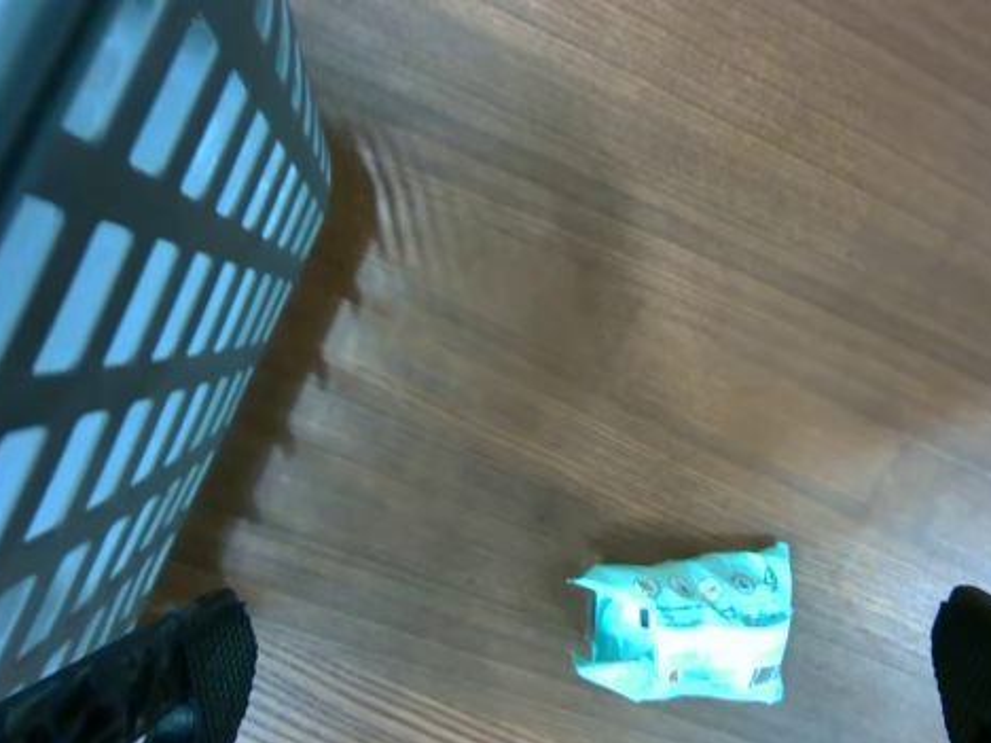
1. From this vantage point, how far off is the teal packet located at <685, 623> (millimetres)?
315
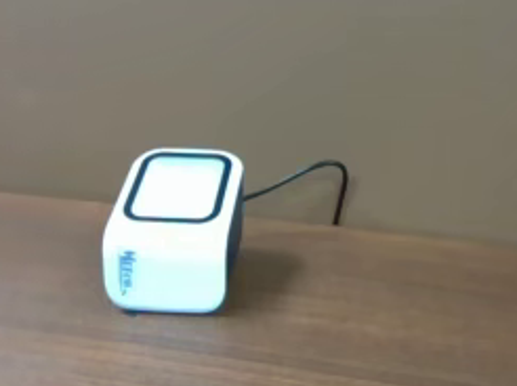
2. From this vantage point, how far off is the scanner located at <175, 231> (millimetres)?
481
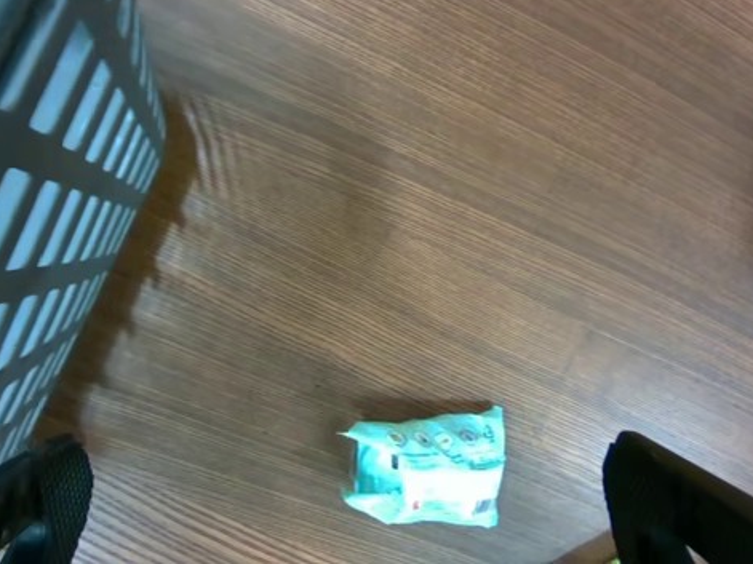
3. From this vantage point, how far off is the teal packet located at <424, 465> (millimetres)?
313
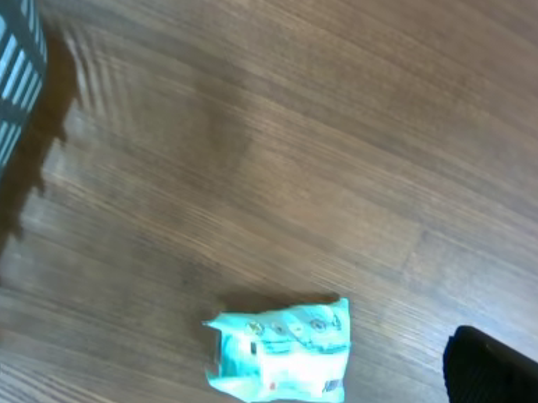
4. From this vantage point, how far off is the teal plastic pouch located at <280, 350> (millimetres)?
312
